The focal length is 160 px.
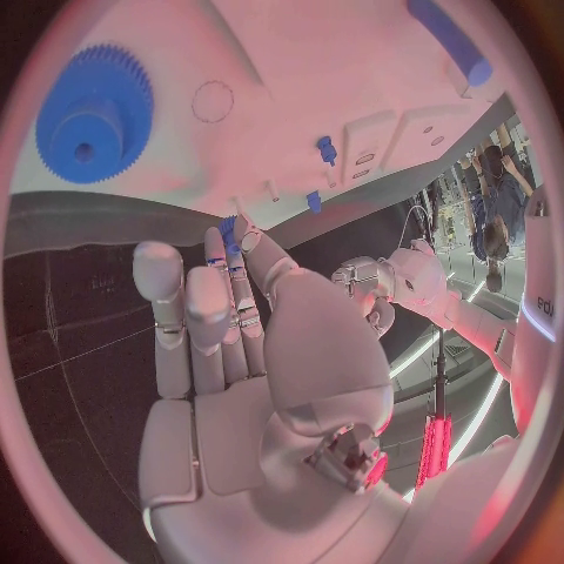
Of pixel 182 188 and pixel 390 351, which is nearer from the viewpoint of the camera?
pixel 182 188

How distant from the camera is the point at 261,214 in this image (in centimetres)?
24.8

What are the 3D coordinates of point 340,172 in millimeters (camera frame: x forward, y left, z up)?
(185, -85, 119)

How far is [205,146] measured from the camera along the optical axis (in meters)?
0.088

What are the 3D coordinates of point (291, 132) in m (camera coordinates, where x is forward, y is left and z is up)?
(0.104, -0.012, 0.095)

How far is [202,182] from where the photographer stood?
12.2 centimetres

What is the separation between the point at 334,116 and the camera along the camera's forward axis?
0.096 metres

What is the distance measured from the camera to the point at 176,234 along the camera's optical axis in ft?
0.635

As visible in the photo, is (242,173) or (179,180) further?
(242,173)

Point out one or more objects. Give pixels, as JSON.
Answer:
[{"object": "blue gear", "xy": [94, 115]}, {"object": "board", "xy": [353, 71]}]

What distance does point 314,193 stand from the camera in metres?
0.225

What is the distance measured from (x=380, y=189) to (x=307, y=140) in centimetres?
28.1

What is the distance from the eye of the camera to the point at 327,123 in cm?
10.3

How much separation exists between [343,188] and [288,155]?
0.520 ft

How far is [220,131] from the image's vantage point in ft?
0.269

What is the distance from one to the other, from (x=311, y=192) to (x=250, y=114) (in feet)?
0.546

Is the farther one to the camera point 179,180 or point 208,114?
point 179,180

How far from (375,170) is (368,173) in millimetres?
15
